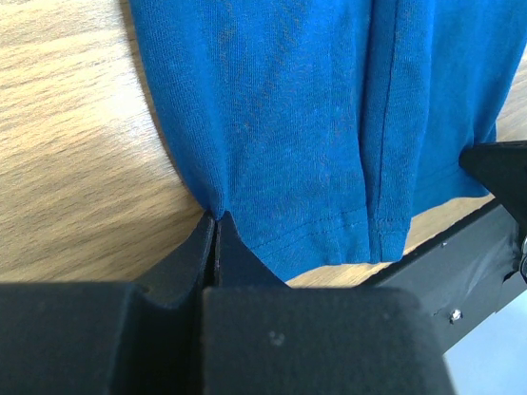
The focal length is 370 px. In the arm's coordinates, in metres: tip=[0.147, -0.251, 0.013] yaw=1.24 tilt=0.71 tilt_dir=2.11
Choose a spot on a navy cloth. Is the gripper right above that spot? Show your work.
Navy cloth: pixel (323, 75)
Going straight down, the gripper lands at: (213, 216)
Offset right in the image ≈ 0.051 m
Offset up in the image ≈ 0.054 m
Image right, in the arm's axes = (cos(yaw), sin(yaw)) = (cos(1.24), sin(1.24)) = (0.325, 0.946)
Image up, in the arm's axes = (-sin(yaw), cos(yaw)) = (-0.946, 0.325)
Move = offset right × image right + offset up × image up = 0.051 × (0.325, 0.946) + 0.054 × (-0.946, 0.325) = (-0.035, 0.066) m
Target = tip + move = (0.147, -0.251) + (-0.035, 0.066) = (0.112, -0.185) m
Length of the move = √((-0.035)² + 0.066²) = 0.075 m
Lined up (within 0.02 m)? 0.075 ≥ 0.02, so no
